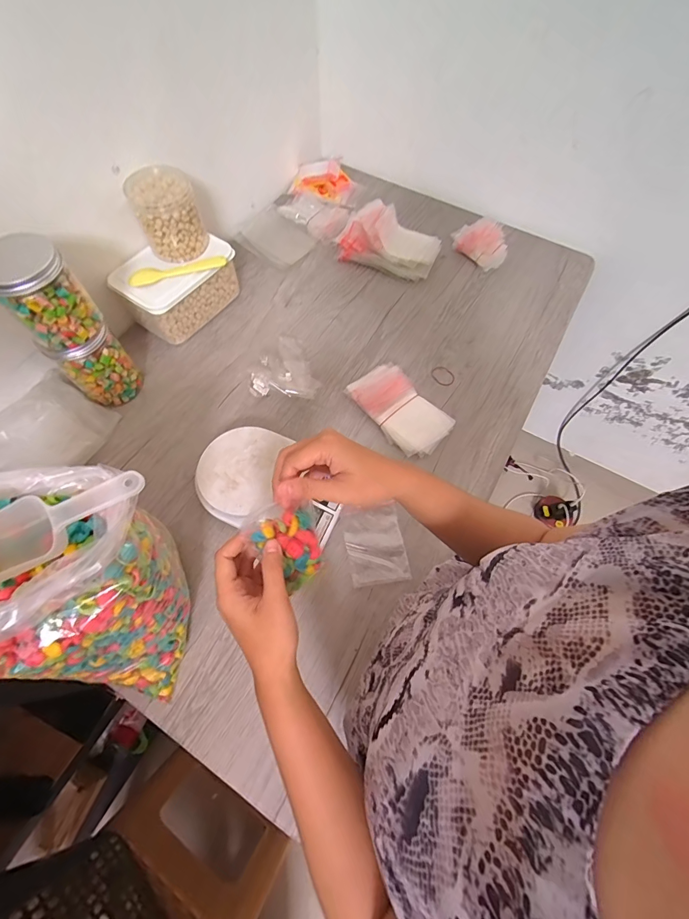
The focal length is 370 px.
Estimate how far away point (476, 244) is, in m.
0.756
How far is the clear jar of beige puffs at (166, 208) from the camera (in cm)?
59.6
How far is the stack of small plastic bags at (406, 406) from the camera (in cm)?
61.4
